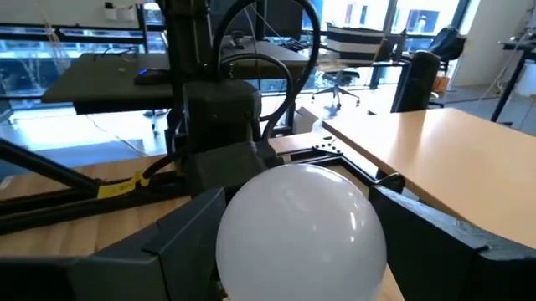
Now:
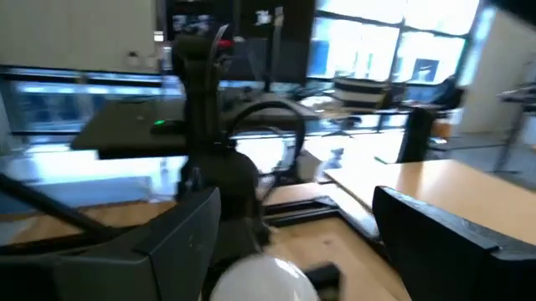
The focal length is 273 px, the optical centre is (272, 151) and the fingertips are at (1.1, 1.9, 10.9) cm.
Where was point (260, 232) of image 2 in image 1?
[267, 157]
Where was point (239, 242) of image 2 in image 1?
[246, 168]
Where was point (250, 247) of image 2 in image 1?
[259, 170]
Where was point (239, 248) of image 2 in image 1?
[246, 175]
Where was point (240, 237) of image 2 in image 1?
[246, 163]
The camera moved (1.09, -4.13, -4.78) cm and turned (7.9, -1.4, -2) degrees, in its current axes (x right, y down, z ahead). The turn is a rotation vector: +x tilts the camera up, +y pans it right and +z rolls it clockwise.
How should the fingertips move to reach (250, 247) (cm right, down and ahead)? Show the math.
Match in image 1: (259, 170)
Lens distortion: small
With the camera's turn undone = (259, 170) rotated by (-7.9, 1.4, 2) degrees = (264, 208)
Shift in y = 208 - 247 = -39 px
Pixels from centre = 208 - 151 = 57 px
Depth = (focal length × move down - pixels from centre × move ahead) / shift = (273 × (-4.13) - 57 × (-4.78)) / (-39) = (-1127.49 - (-272.46)) / (-39) = -855.03 / (-39) = 21.9 cm
Right of the camera = (x - centre x) × depth / focal length = (250 - 272) × 21.9 / 273 = -1.8 cm
Down from the camera = (y - centre y) × depth / focal length = (247 - 151) × 21.9 / 273 = 7.7 cm
Offset = (right, down, depth) - fingertips = (-1.8, 7.7, 21.9) - (1.1, 1.9, 10.9) = (-2.9, 5.8, 11.0) cm
Between the fingers? no
